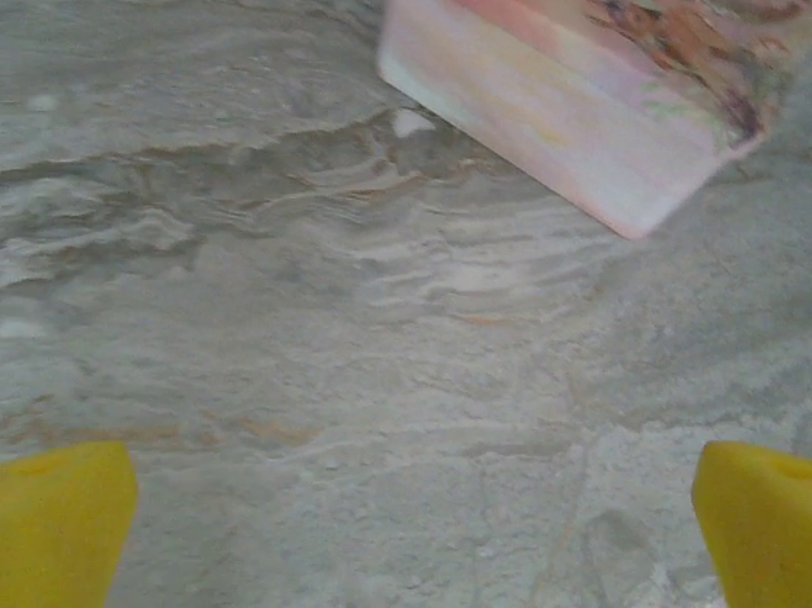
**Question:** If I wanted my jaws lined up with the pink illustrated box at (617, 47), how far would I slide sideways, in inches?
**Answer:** right 3.3 inches

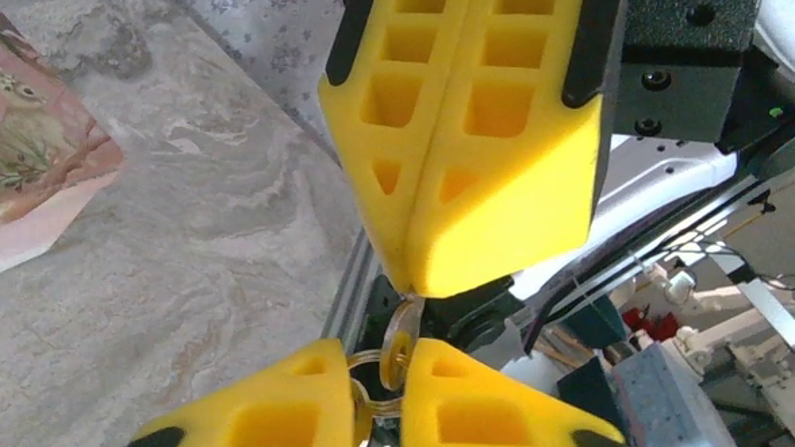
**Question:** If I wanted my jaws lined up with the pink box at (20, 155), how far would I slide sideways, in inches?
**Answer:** left 6.3 inches

